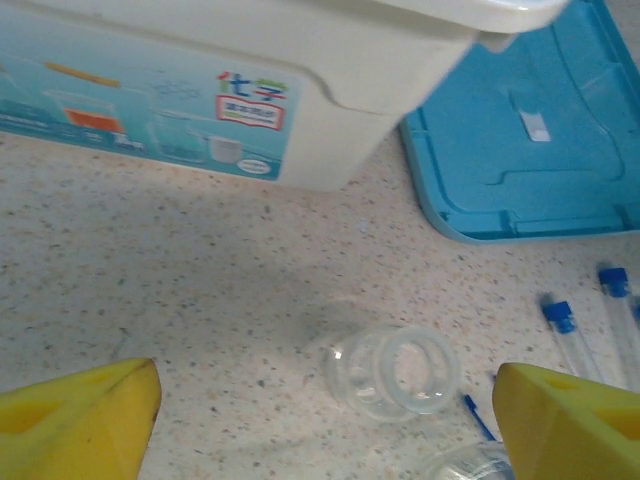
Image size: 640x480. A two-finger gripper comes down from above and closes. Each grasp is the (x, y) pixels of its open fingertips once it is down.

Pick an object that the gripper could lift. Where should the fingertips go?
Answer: [[590, 304], [633, 259]]

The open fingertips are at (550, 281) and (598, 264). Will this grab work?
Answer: No

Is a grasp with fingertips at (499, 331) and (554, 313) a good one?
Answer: No

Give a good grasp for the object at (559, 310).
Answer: [[537, 326], [577, 311]]

